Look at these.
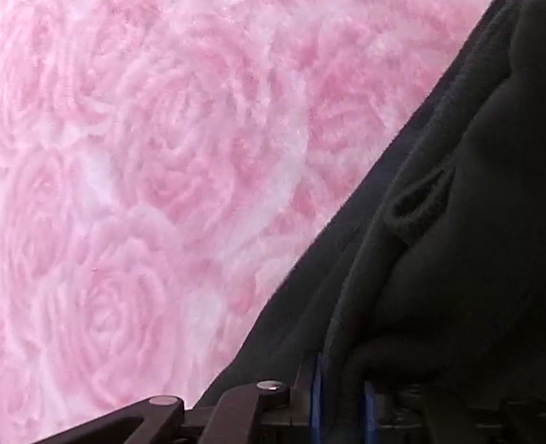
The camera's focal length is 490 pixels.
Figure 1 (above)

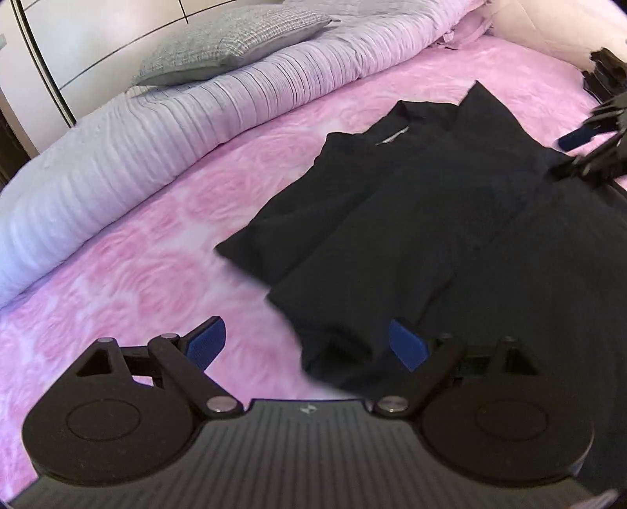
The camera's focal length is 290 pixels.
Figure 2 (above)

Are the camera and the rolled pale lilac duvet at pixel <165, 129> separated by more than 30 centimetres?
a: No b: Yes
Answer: b
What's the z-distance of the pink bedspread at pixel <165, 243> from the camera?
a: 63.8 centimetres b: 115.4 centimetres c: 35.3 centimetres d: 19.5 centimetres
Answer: c
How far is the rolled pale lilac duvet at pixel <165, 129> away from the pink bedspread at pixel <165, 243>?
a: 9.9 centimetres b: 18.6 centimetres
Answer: b
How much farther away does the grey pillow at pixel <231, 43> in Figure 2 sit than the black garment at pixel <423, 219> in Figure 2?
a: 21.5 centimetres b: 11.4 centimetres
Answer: b
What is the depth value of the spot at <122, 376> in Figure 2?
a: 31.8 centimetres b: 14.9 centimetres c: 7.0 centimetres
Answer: c
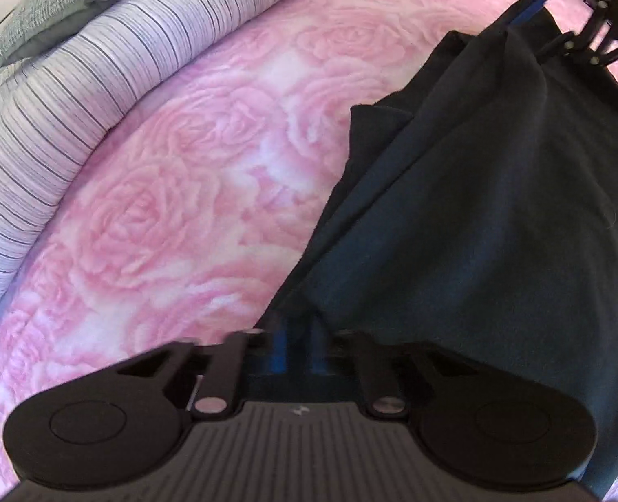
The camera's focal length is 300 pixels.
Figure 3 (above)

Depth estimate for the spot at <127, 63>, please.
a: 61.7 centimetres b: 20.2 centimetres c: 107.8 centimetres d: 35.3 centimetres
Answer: b
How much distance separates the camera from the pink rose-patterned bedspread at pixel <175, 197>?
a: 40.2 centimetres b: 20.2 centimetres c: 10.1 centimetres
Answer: b
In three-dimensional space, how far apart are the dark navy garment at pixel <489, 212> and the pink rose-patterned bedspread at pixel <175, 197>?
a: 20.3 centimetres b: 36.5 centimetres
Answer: a
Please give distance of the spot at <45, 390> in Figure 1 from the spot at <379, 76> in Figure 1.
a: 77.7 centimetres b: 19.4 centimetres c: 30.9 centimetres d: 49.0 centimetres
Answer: c
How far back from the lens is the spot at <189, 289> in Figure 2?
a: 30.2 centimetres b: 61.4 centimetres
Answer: a
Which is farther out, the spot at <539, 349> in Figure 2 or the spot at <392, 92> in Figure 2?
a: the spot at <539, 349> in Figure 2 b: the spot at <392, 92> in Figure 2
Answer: b
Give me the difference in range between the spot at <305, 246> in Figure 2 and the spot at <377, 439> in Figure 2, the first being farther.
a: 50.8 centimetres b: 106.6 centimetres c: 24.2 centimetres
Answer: c
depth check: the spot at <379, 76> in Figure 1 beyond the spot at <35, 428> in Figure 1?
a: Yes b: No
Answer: b
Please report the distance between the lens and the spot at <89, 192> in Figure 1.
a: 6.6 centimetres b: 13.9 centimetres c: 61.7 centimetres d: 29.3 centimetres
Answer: d
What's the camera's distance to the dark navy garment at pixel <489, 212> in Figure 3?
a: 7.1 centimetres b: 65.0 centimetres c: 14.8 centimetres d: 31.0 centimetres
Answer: c
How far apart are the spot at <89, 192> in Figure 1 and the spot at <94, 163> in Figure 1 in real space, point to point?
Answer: 1.8 centimetres
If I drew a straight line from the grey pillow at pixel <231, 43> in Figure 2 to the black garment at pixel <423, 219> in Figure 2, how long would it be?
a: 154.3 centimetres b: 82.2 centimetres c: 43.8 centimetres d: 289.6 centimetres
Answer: c
